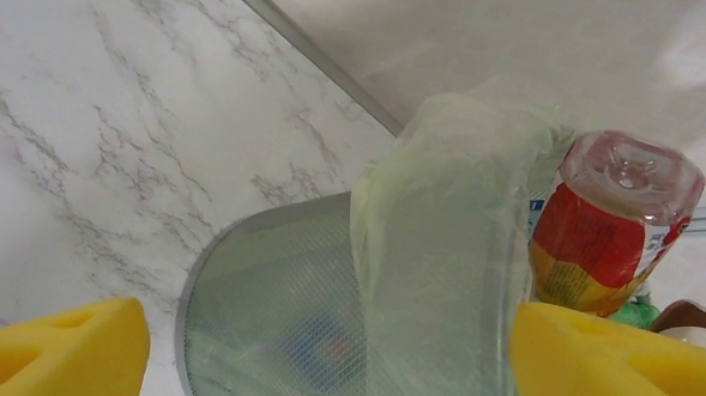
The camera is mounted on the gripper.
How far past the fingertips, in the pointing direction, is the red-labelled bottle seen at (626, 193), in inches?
4.5
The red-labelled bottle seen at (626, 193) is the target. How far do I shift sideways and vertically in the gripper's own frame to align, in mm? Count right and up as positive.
[134, -37]
